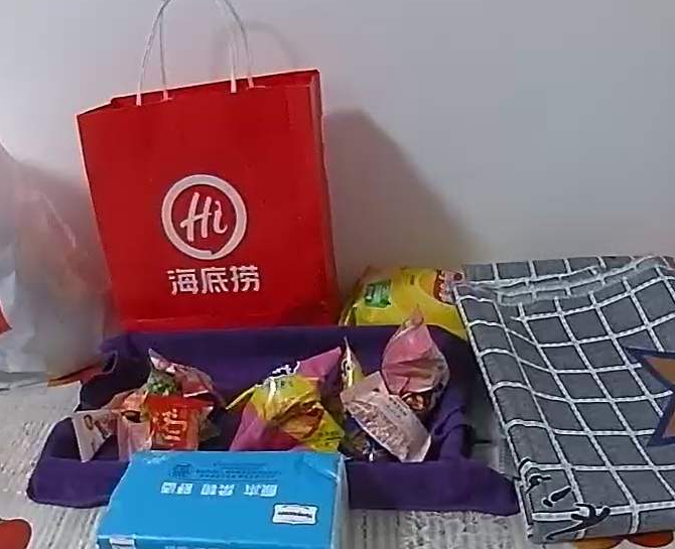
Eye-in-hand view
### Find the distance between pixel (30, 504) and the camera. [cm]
Somewhere near 45.0 centimetres.

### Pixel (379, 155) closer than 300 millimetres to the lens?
nope

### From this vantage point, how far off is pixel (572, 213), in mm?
I'd estimate 677 millimetres.

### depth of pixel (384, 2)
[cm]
Its depth is about 60.7 centimetres.

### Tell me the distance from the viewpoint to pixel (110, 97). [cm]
I'd estimate 65.5 centimetres.

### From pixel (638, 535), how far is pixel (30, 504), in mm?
Somewhere around 480 millimetres.

